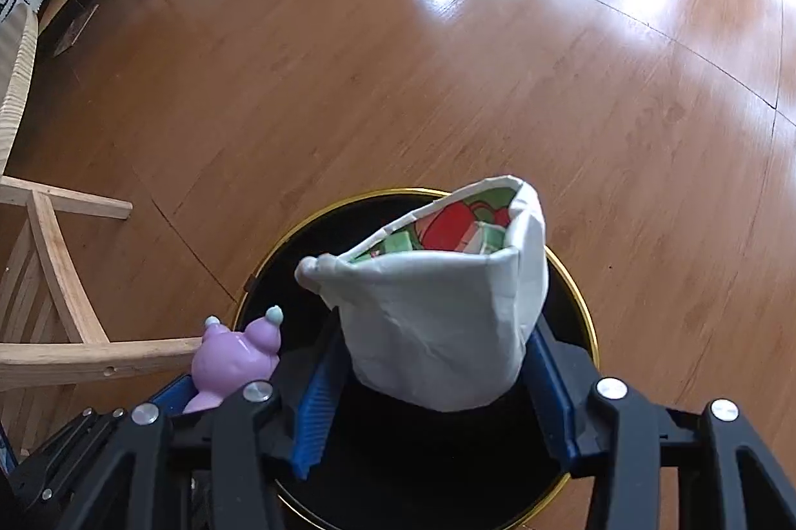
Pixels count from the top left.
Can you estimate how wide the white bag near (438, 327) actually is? I'd say 2.2 inches.
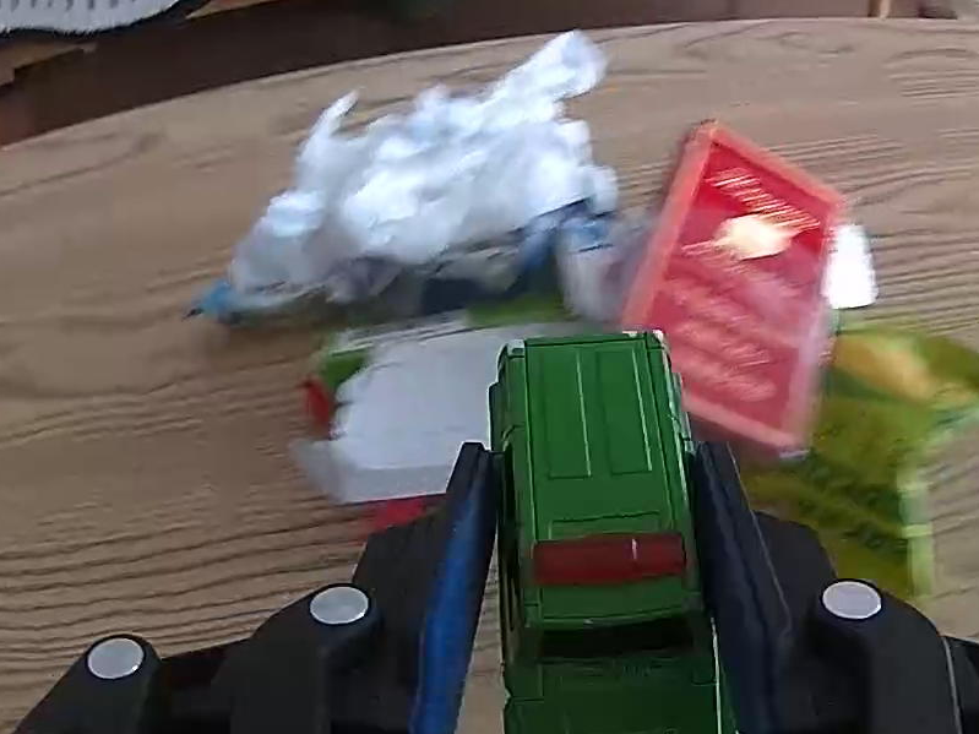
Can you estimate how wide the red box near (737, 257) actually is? I'd say 2.1 inches.
